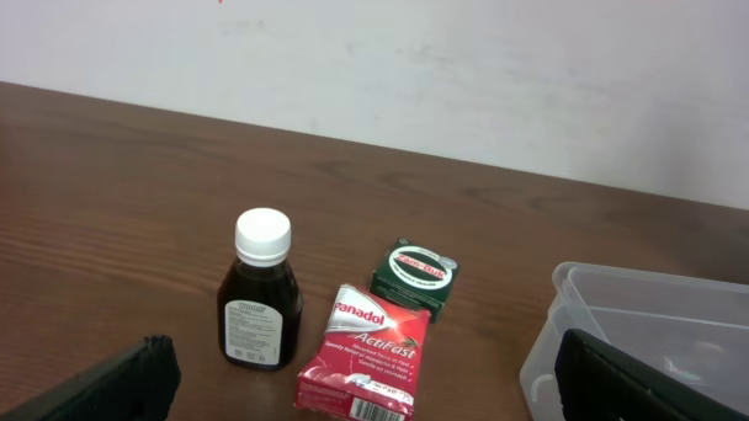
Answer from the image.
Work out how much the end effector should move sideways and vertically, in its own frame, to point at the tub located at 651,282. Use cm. You'd move 19.2 cm to the right and 8.3 cm down.
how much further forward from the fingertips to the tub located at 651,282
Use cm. 14.1 cm ahead.
